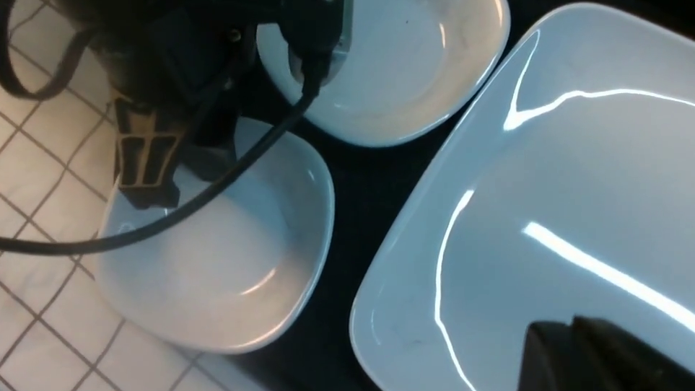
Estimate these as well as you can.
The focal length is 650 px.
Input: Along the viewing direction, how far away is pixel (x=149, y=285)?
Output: approximately 36.9cm
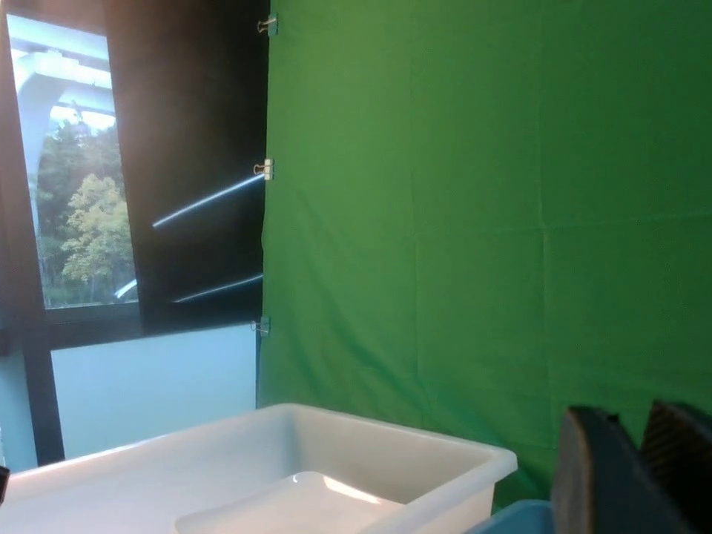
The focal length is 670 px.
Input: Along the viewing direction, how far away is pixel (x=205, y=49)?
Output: approximately 114.8cm
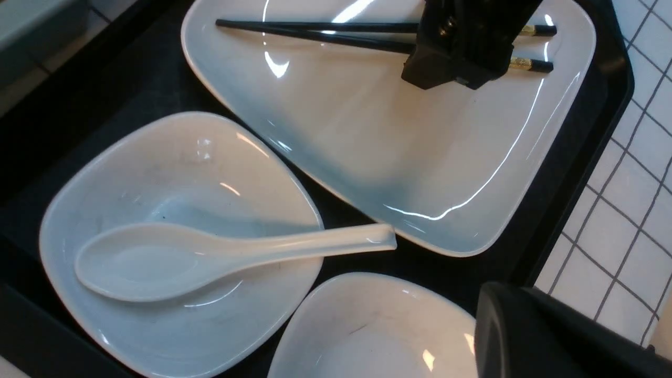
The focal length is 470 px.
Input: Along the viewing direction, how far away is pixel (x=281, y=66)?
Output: approximately 30.0cm
